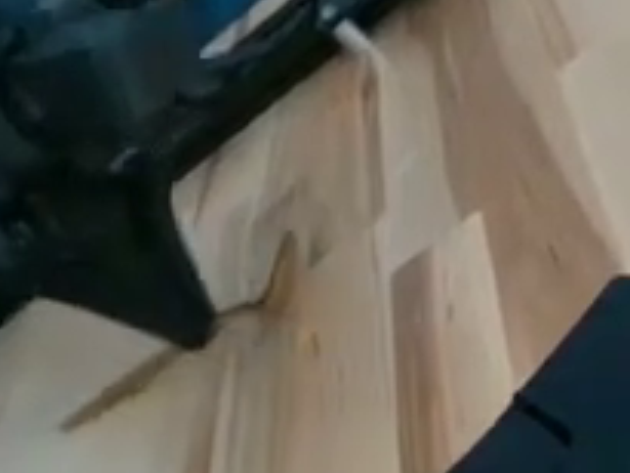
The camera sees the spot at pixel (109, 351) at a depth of 53.3 centimeters.
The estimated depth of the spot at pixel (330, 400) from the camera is 35.7 centimeters.
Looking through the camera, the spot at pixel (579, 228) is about 30.8 centimeters away.
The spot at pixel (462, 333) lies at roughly 32.2 centimeters from the camera.
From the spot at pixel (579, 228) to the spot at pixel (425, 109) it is 14.7 centimeters.
